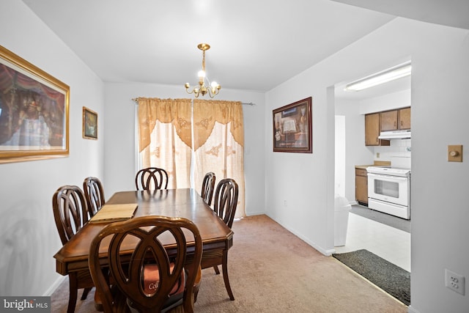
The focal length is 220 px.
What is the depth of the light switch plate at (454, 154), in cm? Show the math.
Edge pixels: (455, 144), (455, 162)
Actual span ≈ 11.9 cm
Apparent span = 162 − 144 = 18 px
Distance = focal length × actual span ÷ apparent span = 220 × 11.9 ÷ 18 = 145.4 cm
